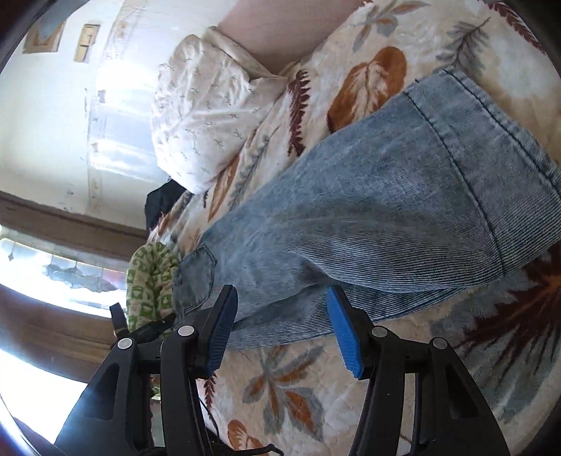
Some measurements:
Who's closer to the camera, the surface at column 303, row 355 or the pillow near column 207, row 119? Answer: the surface at column 303, row 355
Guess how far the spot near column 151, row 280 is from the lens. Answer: 56.4cm
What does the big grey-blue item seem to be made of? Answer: Soft woven fabric
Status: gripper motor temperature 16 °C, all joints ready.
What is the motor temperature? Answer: The gripper motor temperature is 16 °C.
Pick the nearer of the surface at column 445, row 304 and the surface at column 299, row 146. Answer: the surface at column 445, row 304
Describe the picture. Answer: A tilted wide-angle view shows black gripper fingers over a leaf-print bed cover with a rumpled grey-blue cloth and a white pillow-like item on it.
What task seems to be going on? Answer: Spreading or folding a cloth on a bed
